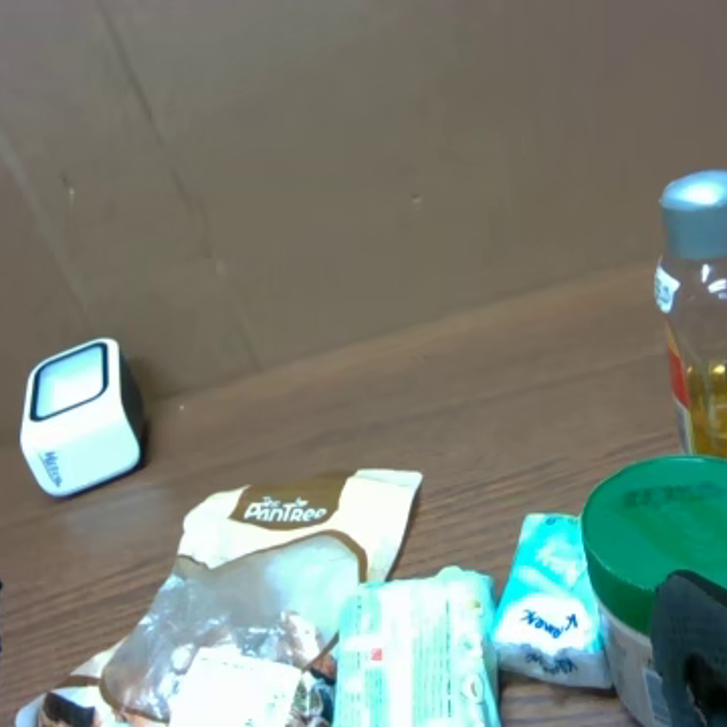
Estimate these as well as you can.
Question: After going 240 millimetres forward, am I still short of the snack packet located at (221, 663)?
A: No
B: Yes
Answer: A: No

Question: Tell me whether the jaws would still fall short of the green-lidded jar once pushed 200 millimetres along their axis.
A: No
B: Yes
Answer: A: No

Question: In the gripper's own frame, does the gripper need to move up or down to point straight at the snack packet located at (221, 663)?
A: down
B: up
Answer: A: down

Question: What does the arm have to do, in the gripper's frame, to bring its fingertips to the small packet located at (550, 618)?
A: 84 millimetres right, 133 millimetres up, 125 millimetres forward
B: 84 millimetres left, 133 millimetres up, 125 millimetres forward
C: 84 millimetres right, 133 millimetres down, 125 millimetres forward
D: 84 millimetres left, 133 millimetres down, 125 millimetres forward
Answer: C: 84 millimetres right, 133 millimetres down, 125 millimetres forward

